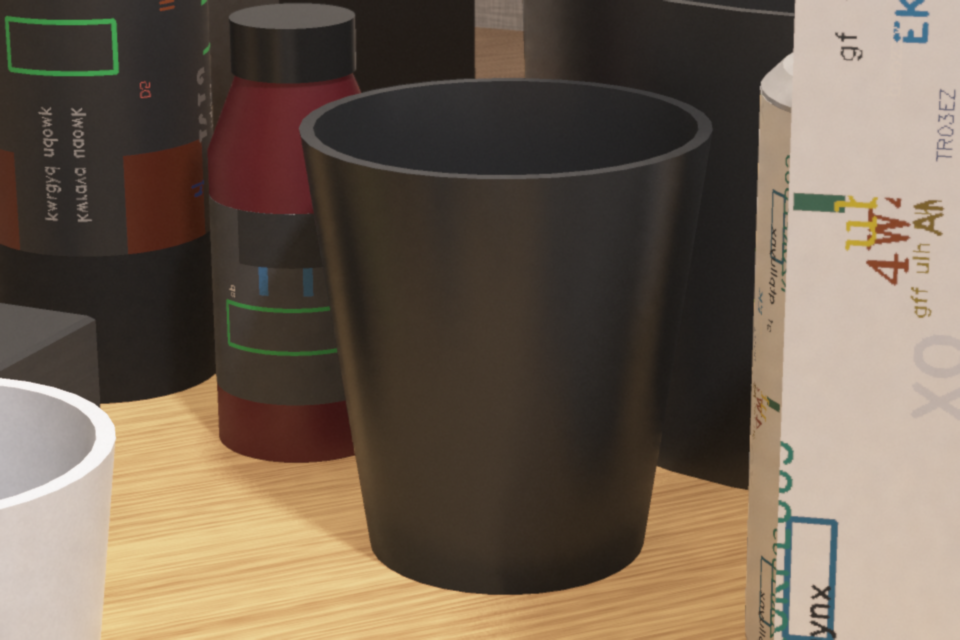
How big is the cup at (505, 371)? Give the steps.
Real span ≈ 12.1 cm
Endpoints: (505, 78), (505, 594)
Span in the image = 594 − 78 = 516 px
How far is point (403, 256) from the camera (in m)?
0.52
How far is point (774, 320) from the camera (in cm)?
48.6
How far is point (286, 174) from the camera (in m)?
0.60
